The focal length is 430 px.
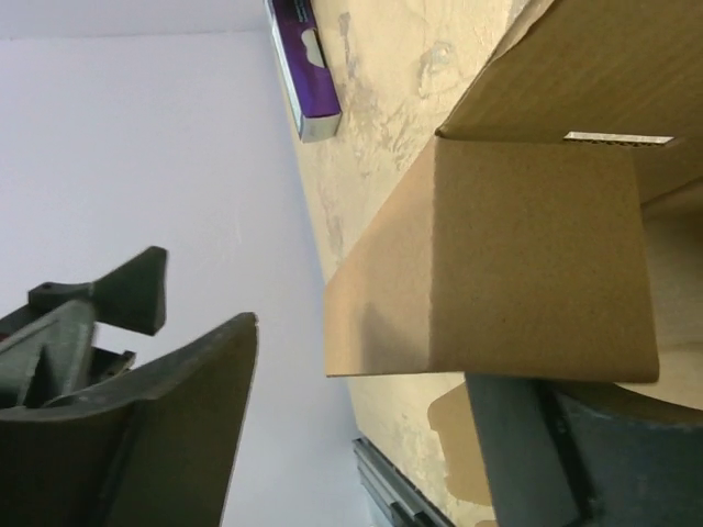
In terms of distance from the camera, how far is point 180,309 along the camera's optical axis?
681 mm

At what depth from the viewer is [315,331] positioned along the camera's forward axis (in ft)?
2.39

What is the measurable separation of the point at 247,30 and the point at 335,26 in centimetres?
43.0

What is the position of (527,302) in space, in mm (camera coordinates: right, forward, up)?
(30, 77, -6)

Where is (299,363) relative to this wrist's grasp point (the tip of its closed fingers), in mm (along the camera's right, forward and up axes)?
(-100, 569, -138)

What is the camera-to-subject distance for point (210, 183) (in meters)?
0.71

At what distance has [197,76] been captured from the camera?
28.45 inches

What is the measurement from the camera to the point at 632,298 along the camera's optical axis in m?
0.08

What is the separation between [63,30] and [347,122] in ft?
1.81

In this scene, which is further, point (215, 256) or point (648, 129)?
point (215, 256)

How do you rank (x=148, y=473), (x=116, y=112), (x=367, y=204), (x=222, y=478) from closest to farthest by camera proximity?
(x=148, y=473)
(x=222, y=478)
(x=367, y=204)
(x=116, y=112)

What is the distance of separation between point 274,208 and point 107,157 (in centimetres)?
26.9

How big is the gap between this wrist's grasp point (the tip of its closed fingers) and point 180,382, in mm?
71

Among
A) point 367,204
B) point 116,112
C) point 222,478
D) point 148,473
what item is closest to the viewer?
point 148,473

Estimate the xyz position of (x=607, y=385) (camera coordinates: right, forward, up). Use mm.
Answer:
(49, 84, -23)

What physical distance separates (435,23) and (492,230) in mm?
209

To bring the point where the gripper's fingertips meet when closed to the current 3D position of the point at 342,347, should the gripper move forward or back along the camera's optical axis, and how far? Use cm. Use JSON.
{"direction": "forward", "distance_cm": 2.7}

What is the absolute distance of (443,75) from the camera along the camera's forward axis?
24.6 cm

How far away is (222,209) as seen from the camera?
27.96 inches

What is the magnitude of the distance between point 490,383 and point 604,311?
4.3 cm

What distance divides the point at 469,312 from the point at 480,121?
0.119ft

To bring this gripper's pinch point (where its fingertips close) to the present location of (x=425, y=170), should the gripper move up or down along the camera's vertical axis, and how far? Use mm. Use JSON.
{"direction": "up", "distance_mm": 39}

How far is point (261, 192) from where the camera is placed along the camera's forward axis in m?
0.73

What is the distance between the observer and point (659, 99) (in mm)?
79

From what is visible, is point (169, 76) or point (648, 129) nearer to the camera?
point (648, 129)

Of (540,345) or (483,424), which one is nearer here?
(540,345)

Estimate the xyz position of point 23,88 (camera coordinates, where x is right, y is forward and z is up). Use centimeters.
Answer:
(-51.3, 65.1, 27.7)
